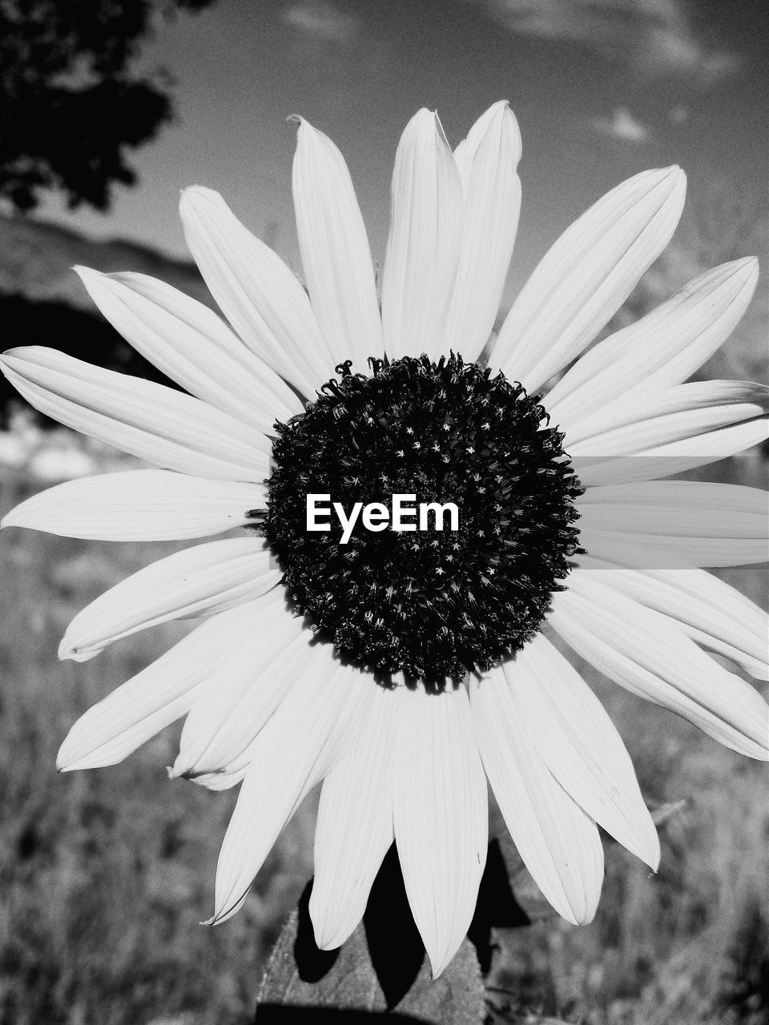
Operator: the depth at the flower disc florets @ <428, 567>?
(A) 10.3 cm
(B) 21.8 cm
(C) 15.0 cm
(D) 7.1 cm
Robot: C
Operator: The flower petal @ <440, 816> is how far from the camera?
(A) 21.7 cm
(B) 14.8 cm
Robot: B
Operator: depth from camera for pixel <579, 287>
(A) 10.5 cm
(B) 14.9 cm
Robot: B
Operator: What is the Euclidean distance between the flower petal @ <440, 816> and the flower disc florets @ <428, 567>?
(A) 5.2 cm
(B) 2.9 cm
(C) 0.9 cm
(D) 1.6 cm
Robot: B
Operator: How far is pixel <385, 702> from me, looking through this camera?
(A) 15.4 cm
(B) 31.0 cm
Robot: A
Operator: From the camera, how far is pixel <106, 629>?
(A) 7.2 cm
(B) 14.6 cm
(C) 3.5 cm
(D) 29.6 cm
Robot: B
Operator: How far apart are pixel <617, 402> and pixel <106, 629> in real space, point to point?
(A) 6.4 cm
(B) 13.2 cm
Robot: A
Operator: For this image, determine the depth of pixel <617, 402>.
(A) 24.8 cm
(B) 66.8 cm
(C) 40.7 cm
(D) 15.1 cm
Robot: D
